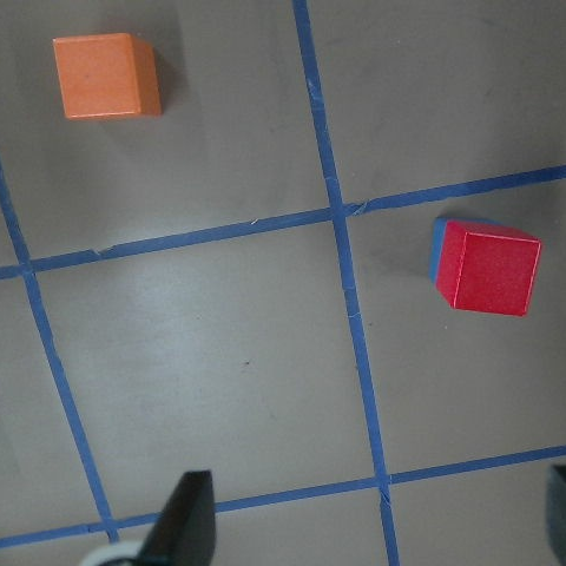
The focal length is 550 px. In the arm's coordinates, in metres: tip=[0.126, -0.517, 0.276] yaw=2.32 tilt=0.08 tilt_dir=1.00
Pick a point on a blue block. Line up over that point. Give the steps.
Blue block: pixel (438, 248)
Going straight down, the gripper lands at: (344, 289)
Error right in the image ≈ 0.067 m
Error up in the image ≈ 0.036 m
Image right, in the arm's axes = (cos(yaw), sin(yaw)) = (cos(2.32), sin(2.32)) = (-0.681, 0.732)
Image up, in the arm's axes = (-sin(yaw), cos(yaw)) = (-0.732, -0.681)
Move = error right × image right + error up × image up = 0.067 × (-0.681, 0.732) + 0.036 × (-0.732, -0.681) = (-0.072, 0.025) m
Target = tip + move = (0.126, -0.517) + (-0.072, 0.025) = (0.054, -0.492) m
Distance to move = √((-0.072)² + 0.025²) = 0.076 m
Lined up before the move (within 0.02 m)? 0.076 ≥ 0.02, so no
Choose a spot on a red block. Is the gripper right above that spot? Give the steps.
Red block: pixel (493, 268)
Going straight down, the gripper lands at: (344, 289)
Error right in the image ≈ 0.087 m
Error up in the image ≈ 0.031 m
Image right, in the arm's axes = (cos(yaw), sin(yaw)) = (cos(2.32), sin(2.32)) = (-0.681, 0.732)
Image up, in the arm's axes = (-sin(yaw), cos(yaw)) = (-0.732, -0.681)
Move = error right × image right + error up × image up = 0.087 × (-0.681, 0.732) + 0.031 × (-0.732, -0.681) = (-0.082, 0.043) m
Target = tip + move = (0.126, -0.517) + (-0.082, 0.043) = (0.044, -0.474) m
Distance to move = √((-0.082)² + 0.043²) = 0.093 m
Lined up (within 0.02 m)? 0.093 ≥ 0.02, so no
